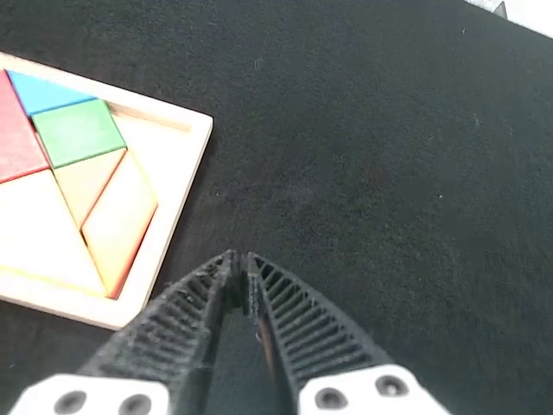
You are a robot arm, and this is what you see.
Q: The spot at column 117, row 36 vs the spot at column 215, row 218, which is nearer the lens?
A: spot at column 215, row 218
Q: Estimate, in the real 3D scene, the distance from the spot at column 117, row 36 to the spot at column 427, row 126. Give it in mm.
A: 209
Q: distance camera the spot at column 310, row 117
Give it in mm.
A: 245
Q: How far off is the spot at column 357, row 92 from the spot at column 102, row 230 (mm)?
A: 183
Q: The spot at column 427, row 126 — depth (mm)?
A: 262
